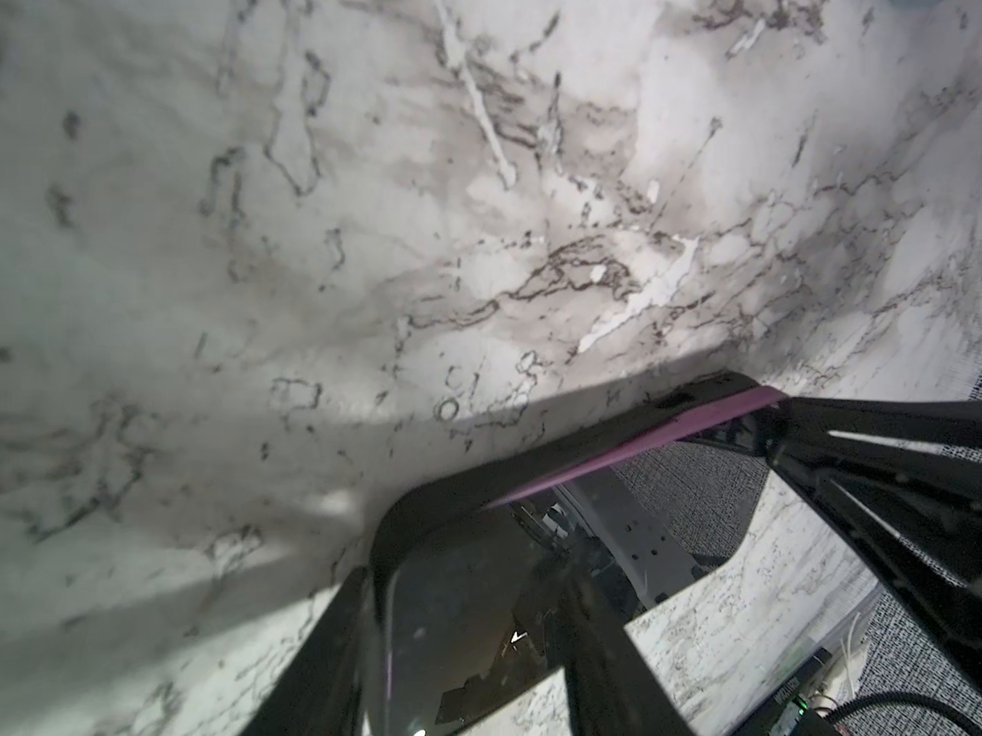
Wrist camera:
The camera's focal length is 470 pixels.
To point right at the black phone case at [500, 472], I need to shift 1.0 cm right and 1.0 cm up.
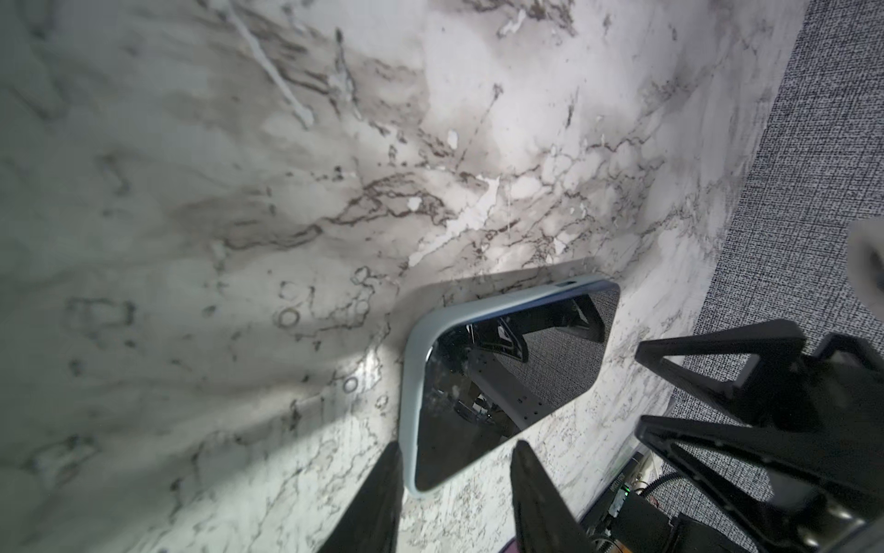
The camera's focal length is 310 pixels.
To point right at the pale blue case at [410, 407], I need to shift 1.4 cm left and 0.1 cm up.
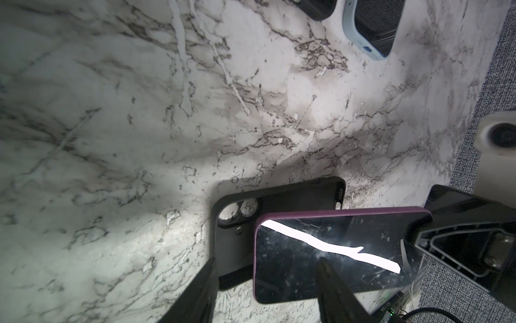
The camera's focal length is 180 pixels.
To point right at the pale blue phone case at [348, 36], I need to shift 7.8 cm right and 11.2 cm up.
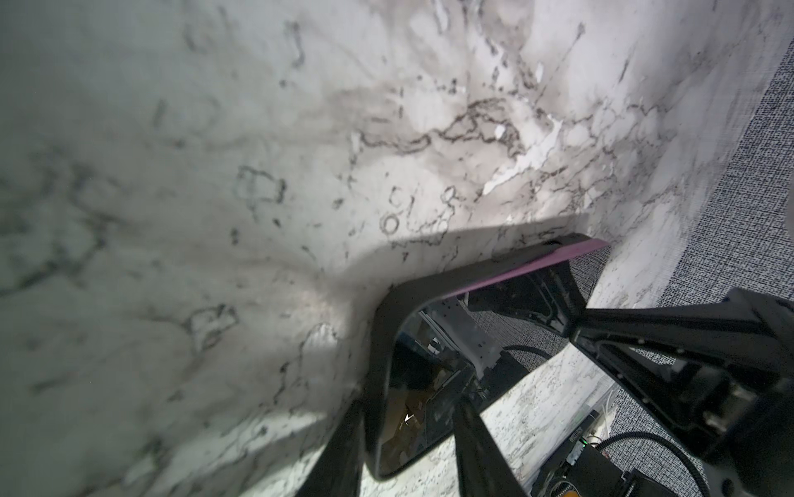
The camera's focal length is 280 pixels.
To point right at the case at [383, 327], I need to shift 0.6 cm left and 3.3 cm up.
